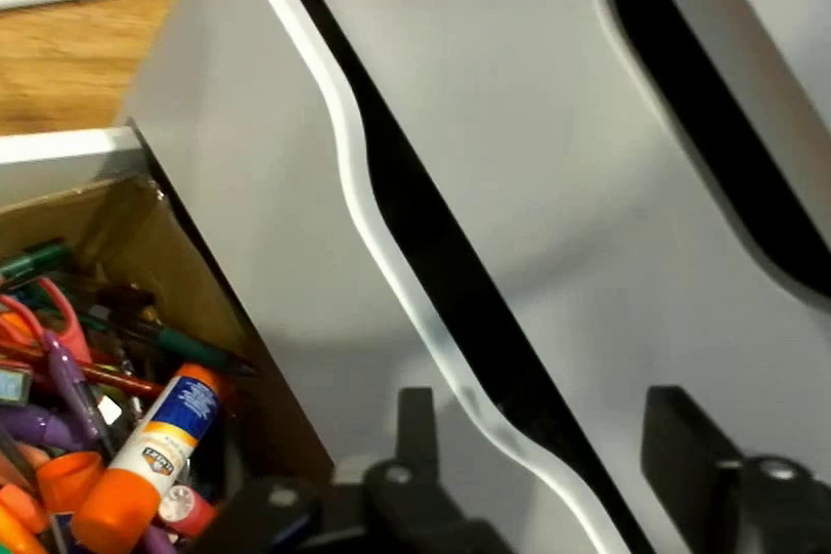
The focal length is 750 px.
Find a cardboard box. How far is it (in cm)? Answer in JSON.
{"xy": [124, 233], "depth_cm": 38.6}
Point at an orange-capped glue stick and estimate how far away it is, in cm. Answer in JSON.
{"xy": [115, 515], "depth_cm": 30.1}
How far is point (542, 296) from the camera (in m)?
0.273
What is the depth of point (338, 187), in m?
0.281
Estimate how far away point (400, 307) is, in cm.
28.1
